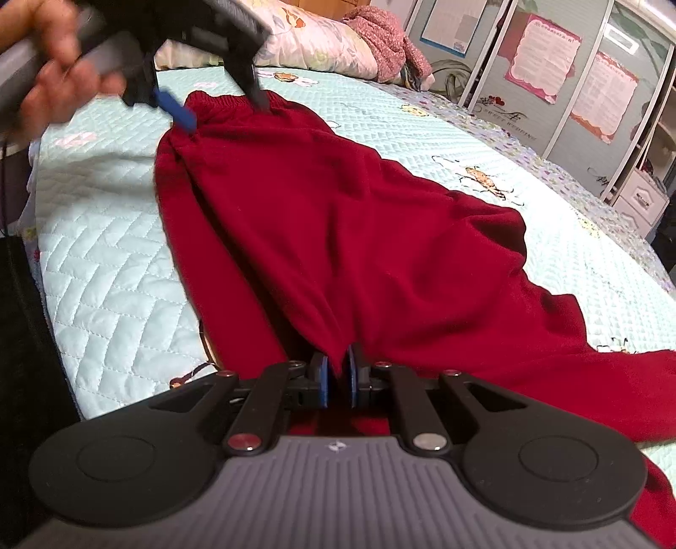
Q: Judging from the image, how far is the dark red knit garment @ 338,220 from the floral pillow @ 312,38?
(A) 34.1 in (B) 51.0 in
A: A
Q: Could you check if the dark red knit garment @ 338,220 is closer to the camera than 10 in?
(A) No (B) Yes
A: B
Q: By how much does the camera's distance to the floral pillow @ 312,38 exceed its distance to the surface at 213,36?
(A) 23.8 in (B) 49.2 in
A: A
